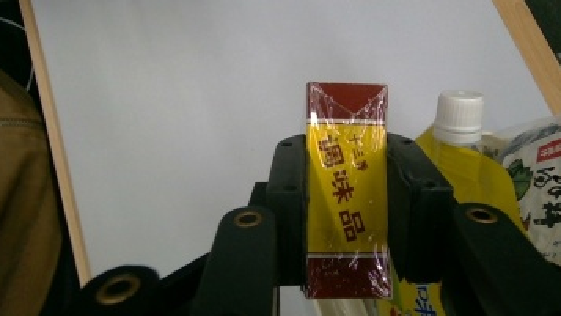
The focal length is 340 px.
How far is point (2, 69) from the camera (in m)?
0.37
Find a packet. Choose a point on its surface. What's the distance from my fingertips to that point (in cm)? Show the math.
Where the fingertips would meet: pixel (340, 158), depth ~ 11.2 cm
Packet: pixel (348, 208), depth ~ 9.3 cm
Ahead = object depth - fingertip depth = 9.3 - 11.2 = -1.9 cm
Right of the fingertips ~ 0.1 cm
Down from the fingertips ~ 1.3 cm
Straight-line distance = sqrt(ahead**2 + right**2 + down**2) = sqrt((-1.9)**2 + 0.1**2 + 1.3**2) = 2.3 cm
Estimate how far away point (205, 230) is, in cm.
30.0
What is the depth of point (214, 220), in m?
0.30
